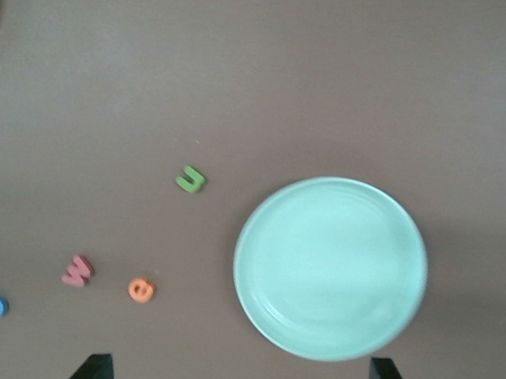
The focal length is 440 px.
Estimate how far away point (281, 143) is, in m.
0.46
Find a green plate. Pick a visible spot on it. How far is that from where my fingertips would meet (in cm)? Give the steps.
Where the fingertips would meet: at (245, 367), depth: about 16.4 cm
Green plate: at (330, 267), depth: about 47.2 cm
Forward = object depth - fingertip depth = 47.2 - 16.4 = 30.8 cm
Right of the fingertips: about 7.2 cm
Down from the fingertips: about 0.3 cm
Total distance = sqrt(forward^2 + right^2 + down^2) = sqrt(30.8^2 + 7.2^2 + 0.3^2) = 31.6 cm
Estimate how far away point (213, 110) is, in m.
0.45
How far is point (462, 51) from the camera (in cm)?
43.4
